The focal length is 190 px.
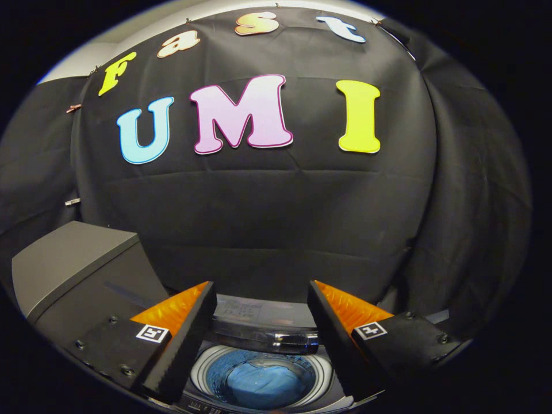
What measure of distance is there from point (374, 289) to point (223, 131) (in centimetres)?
111.3

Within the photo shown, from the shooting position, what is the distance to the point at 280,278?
2.656 feet

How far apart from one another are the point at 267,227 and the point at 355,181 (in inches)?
15.28

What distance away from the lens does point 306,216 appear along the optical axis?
27.62 inches

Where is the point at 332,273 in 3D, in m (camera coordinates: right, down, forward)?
(0.263, 0.346, 0.792)

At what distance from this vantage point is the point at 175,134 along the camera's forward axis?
0.604 m

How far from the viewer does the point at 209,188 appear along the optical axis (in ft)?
2.219

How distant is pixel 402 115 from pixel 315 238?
70.0cm

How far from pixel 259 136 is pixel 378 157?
445 mm

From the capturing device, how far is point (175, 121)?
1.921 feet

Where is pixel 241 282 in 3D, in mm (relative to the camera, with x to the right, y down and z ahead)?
(-160, 413, 830)

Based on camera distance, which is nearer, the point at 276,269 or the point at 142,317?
the point at 142,317

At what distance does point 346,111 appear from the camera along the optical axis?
0.560m

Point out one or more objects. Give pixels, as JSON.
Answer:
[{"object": "blue garment", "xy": [264, 385]}, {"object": "grey lid", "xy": [68, 264]}]

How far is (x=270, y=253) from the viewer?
76.3cm

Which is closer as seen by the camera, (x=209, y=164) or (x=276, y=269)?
(x=209, y=164)

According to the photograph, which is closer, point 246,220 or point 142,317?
point 142,317

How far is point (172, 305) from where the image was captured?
0.096m
